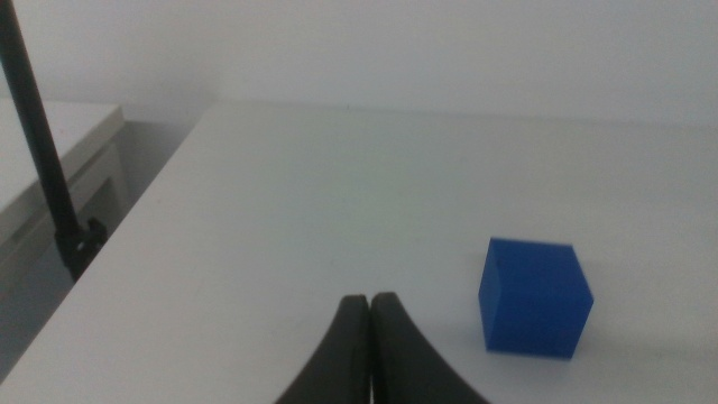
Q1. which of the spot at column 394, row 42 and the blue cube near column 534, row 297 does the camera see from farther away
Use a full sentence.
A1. Of the spot at column 394, row 42 and the blue cube near column 534, row 297, the one sitting further away is the spot at column 394, row 42.

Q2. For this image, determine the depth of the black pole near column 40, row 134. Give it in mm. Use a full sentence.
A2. The range from the camera to the black pole near column 40, row 134 is 395 mm.

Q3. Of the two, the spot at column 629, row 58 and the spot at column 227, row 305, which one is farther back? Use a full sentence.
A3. Of the spot at column 629, row 58 and the spot at column 227, row 305, the one sitting further away is the spot at column 629, row 58.

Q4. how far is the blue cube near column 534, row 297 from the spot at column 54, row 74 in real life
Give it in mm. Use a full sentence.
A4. The distance of the spot at column 54, row 74 from the blue cube near column 534, row 297 is about 597 mm.

